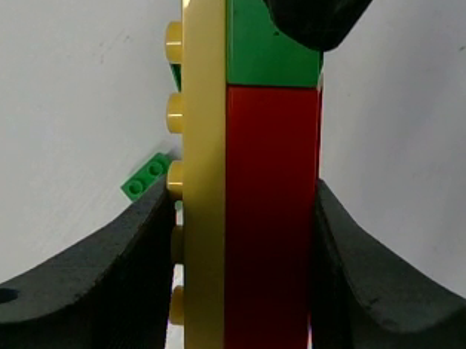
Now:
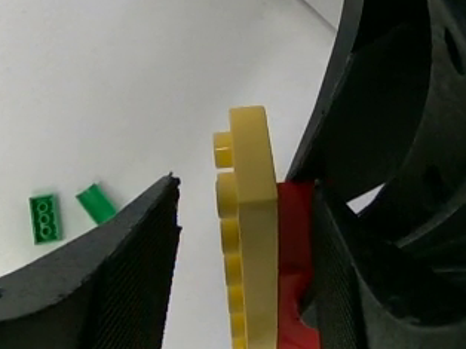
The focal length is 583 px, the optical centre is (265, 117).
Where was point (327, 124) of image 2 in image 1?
moved
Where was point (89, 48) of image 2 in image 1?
out of view
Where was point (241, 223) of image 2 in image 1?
moved
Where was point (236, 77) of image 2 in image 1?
out of view
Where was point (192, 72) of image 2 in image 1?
out of view
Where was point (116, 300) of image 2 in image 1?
on the gripper
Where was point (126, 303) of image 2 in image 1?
on the gripper
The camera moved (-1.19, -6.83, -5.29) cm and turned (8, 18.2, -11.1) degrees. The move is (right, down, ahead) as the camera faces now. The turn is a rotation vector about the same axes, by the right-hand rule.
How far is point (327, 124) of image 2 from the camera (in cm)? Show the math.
In image 1: it moved, so can't triangulate
Estimated depth ≈ 15.8 cm
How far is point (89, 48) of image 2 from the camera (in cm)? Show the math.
In image 1: out of view, so can't triangulate
Estimated depth ≈ 43.0 cm
